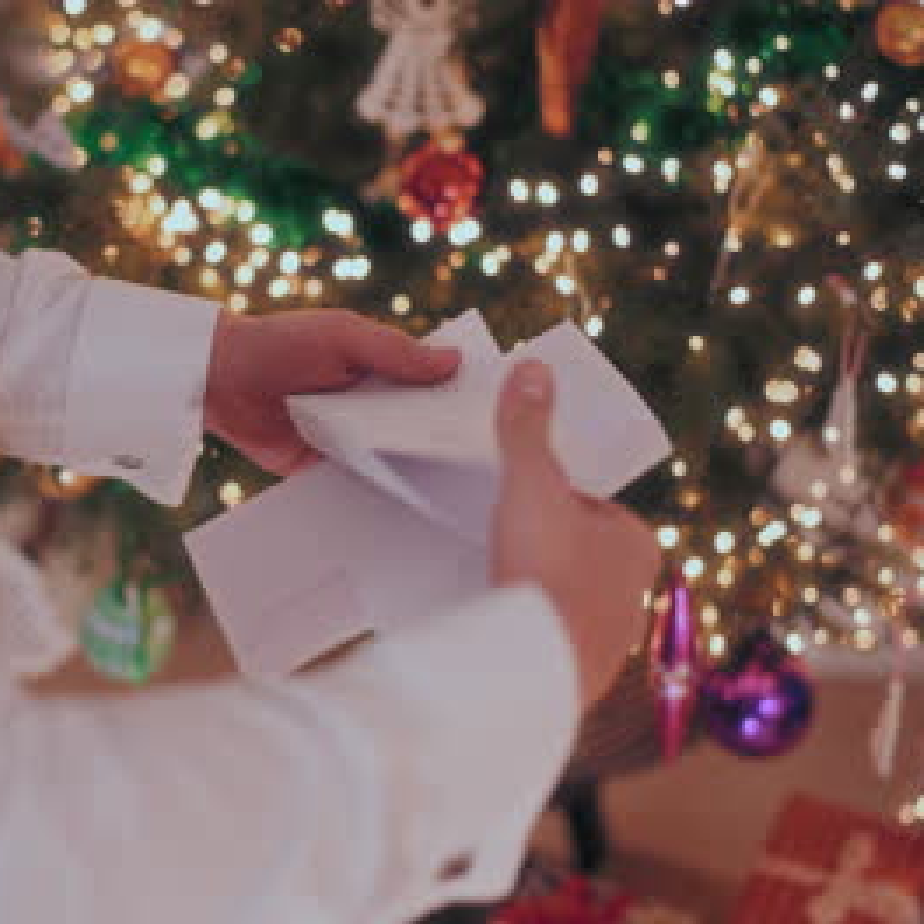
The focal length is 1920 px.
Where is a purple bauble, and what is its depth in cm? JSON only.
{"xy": [757, 698], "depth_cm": 125.2}
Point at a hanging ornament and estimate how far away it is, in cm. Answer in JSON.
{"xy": [673, 670], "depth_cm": 119.4}
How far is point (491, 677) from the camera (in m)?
0.706
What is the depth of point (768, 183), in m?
1.107
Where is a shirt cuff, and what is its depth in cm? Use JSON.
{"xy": [138, 386], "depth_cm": 92.6}
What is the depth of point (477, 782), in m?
0.703
